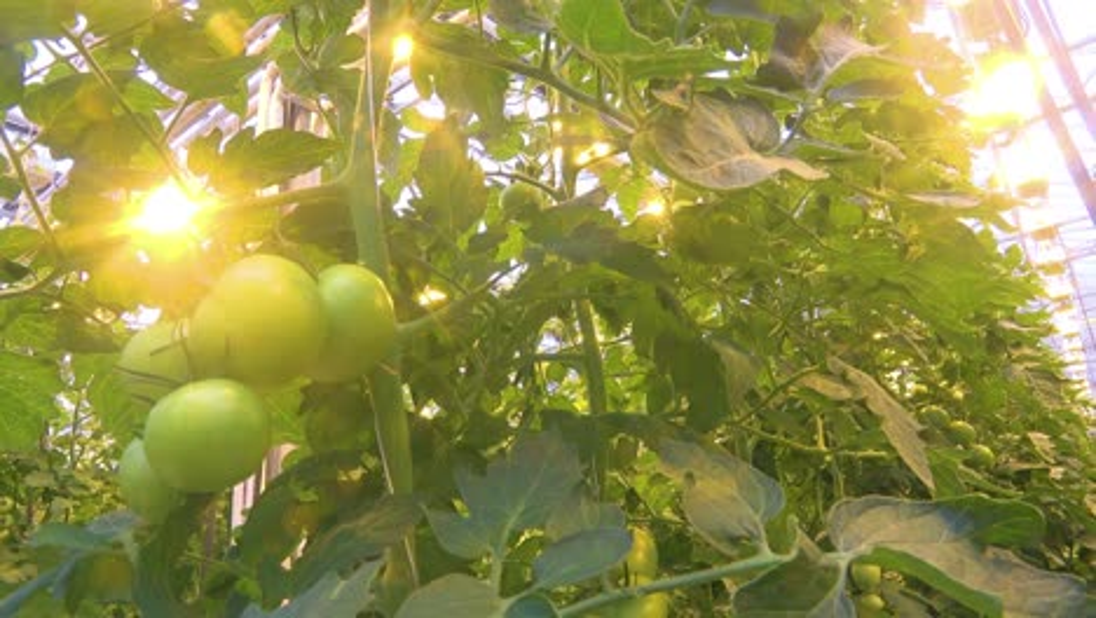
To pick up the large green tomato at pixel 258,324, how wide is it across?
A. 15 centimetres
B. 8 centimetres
B
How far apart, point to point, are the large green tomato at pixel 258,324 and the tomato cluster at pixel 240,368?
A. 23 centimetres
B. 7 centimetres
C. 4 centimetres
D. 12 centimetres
C
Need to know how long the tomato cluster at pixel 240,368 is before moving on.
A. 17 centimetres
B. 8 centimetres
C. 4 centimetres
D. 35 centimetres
A
